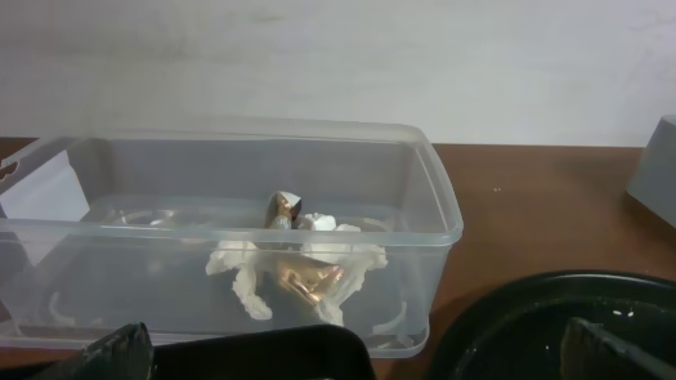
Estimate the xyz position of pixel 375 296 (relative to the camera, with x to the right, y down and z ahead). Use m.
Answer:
(0.026, 0.072, 0.281)

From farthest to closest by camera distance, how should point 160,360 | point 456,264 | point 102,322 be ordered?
point 456,264, point 102,322, point 160,360

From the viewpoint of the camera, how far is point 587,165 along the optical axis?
0.598 m

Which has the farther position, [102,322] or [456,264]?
[456,264]

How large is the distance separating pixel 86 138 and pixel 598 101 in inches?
26.80

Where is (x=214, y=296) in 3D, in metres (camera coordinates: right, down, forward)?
(-0.081, 0.070, 0.278)

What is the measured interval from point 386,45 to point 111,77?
1.209 feet

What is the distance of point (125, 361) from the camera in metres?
0.086

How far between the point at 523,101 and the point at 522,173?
0.125 metres

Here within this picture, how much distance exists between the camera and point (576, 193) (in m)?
0.521

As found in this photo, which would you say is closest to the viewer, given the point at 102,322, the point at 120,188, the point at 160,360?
the point at 160,360

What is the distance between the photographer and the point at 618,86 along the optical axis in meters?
0.617

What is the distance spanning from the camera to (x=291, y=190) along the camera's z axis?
439 mm

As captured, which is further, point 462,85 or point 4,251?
point 462,85

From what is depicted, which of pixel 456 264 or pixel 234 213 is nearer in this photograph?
pixel 456 264

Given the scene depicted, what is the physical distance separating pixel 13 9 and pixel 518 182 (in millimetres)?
659

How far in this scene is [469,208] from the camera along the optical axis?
0.478 metres

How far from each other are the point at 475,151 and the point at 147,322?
0.495 meters

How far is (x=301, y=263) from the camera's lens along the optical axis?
0.260m

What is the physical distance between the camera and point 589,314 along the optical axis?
0.329 metres

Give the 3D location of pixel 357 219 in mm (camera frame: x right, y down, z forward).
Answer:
(21, 31, 439)

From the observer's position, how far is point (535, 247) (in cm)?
41.5

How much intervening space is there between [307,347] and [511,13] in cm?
51.7
